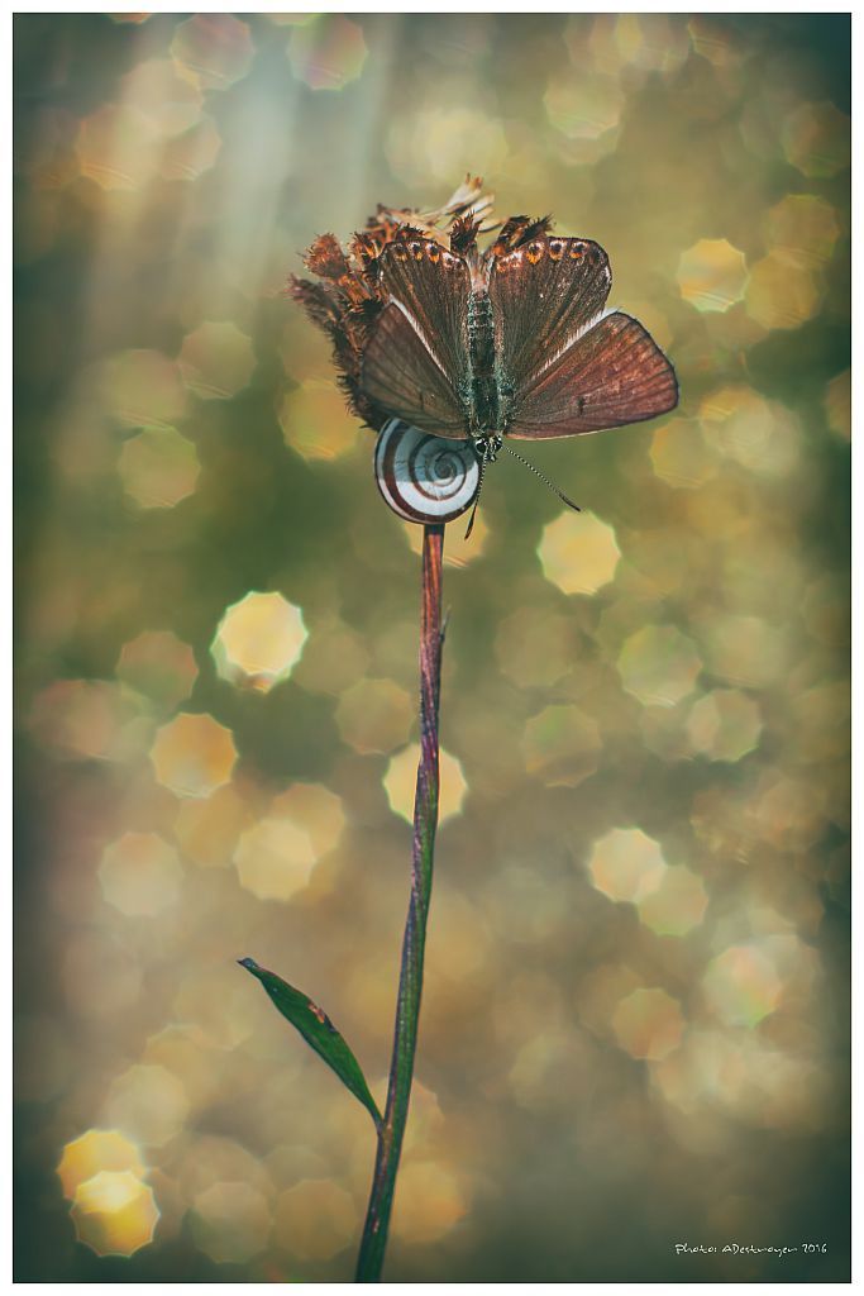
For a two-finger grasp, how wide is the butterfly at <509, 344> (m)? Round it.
I'd estimate 0.03 meters.
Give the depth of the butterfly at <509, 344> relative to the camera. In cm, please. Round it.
Around 11 centimeters.
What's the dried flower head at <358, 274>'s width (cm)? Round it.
Approximately 2 centimeters.
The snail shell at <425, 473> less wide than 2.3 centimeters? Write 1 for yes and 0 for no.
1
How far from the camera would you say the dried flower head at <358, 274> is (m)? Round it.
0.11 meters, roughly.
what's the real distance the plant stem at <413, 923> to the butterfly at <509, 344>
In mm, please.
Straight line: 52 millimeters.
